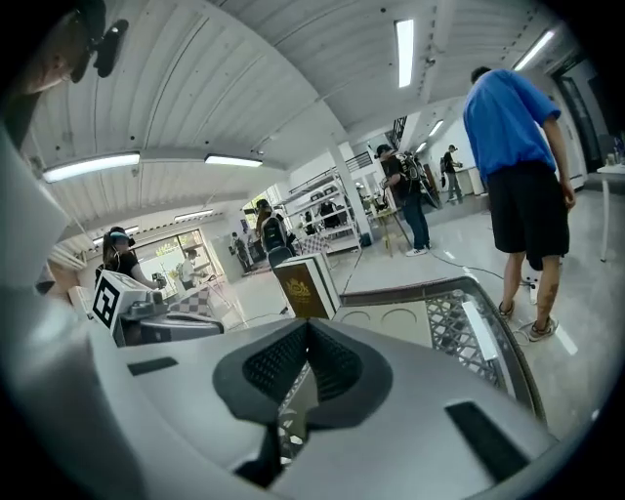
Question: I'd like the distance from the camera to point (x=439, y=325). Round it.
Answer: approximately 10 inches

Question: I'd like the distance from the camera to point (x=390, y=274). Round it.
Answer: approximately 71 inches

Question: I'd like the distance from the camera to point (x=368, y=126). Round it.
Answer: approximately 106 inches

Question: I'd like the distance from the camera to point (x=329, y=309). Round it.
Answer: approximately 17 inches

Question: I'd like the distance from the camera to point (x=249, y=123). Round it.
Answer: approximately 73 inches

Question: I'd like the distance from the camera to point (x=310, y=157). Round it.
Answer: approximately 139 inches

